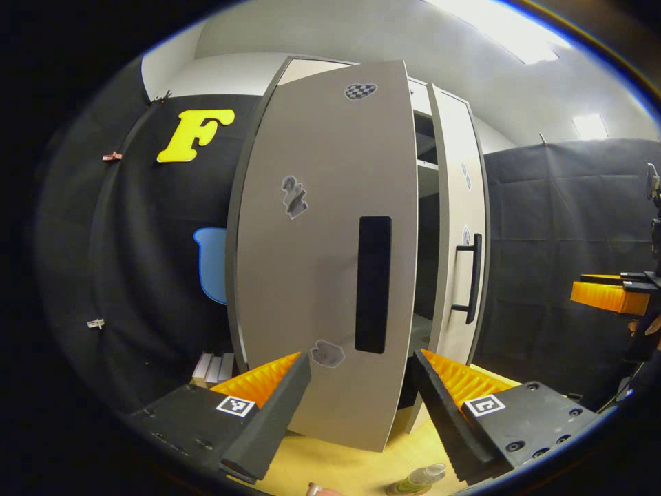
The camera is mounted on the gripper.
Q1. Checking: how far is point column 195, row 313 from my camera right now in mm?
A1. 710

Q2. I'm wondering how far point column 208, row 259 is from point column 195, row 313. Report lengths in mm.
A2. 249

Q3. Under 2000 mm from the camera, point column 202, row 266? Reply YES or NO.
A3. YES

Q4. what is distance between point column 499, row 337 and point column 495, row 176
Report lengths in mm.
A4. 1078

